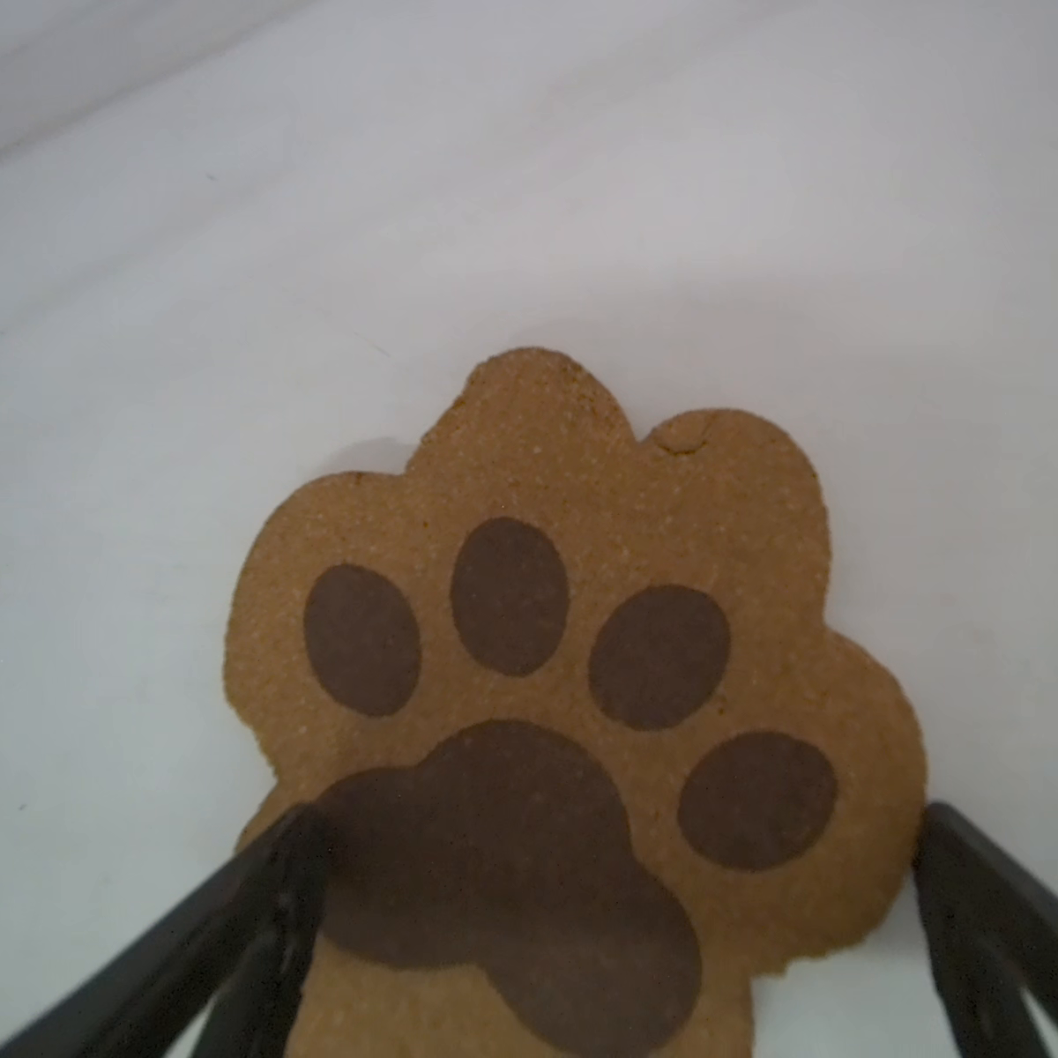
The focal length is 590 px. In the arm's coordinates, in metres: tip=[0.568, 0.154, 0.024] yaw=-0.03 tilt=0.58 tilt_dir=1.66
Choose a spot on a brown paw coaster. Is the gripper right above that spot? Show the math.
Brown paw coaster: at (576, 686)
Going straight down, the gripper lands at: (605, 838)
Error right in the picture ≈ -0.005 m
Error up in the picture ≈ 0.022 m
Picture right, in the arm's axes = (cos(yaw), sin(yaw)) = (cos(-0.03), sin(-0.03)) = (1.000, -0.030)
Picture up, in the arm's axes = (-sin(yaw), cos(yaw)) = (0.030, 1.000)
Move = error right * picture right + error up * picture up = -0.005 * (1.000, -0.030) + 0.022 * (0.030, 1.000) = (-0.004, 0.022) m
New position = tip + move = (0.568, 0.154) + (-0.004, 0.022) = (0.564, 0.176) m
Length of the move = sqrt((-0.004)^2 + 0.022^2) = 0.022 m
Lined up (within 0.02 m)? 0.022 >= 0.02, so no
